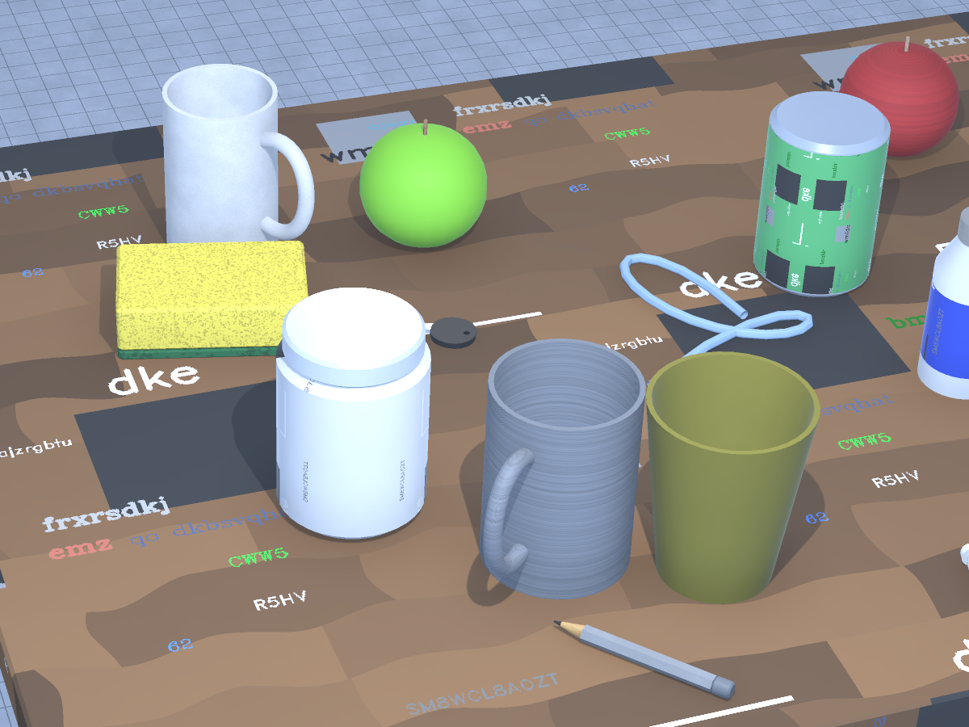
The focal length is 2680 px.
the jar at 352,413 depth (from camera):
1.41 m
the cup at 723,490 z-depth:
1.37 m
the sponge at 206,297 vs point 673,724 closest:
point 673,724
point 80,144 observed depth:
1.79 m
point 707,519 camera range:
1.39 m
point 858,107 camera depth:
1.65 m
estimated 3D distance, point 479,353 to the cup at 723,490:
0.28 m
